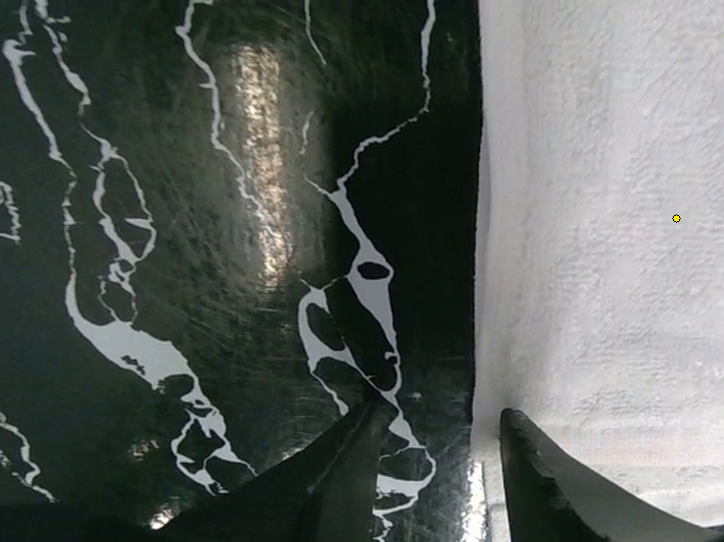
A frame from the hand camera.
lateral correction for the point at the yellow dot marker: Right
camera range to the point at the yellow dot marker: 0.13 metres
